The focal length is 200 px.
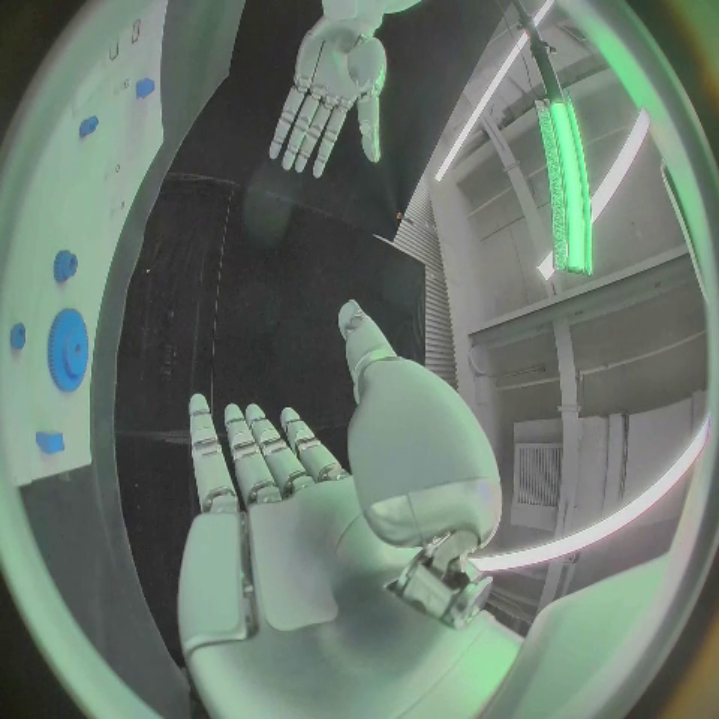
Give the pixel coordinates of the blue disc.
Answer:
(66,346)

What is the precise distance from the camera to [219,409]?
22.43 inches

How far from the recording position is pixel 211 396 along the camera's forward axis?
573 millimetres
